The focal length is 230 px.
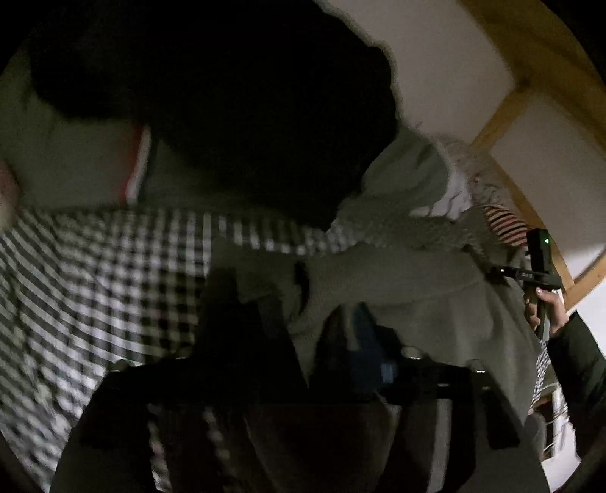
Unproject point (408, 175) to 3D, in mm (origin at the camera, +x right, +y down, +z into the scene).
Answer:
(160, -110, 299)

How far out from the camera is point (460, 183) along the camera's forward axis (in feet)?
1.31

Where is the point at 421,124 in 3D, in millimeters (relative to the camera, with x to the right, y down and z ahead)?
(637, -660, 956)

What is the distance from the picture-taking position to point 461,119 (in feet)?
3.04

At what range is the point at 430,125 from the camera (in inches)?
37.86

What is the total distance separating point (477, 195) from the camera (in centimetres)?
82.2

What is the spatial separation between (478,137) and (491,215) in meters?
0.71

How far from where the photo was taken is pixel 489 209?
0.78 metres

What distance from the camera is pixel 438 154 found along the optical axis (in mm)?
357

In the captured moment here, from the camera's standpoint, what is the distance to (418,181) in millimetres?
314

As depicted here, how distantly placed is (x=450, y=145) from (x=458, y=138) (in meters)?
0.20

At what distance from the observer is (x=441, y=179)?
1.140 feet

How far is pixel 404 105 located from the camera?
859 mm

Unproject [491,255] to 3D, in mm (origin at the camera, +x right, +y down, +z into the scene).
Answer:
(564, 12, 508)

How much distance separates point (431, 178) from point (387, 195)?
118 mm
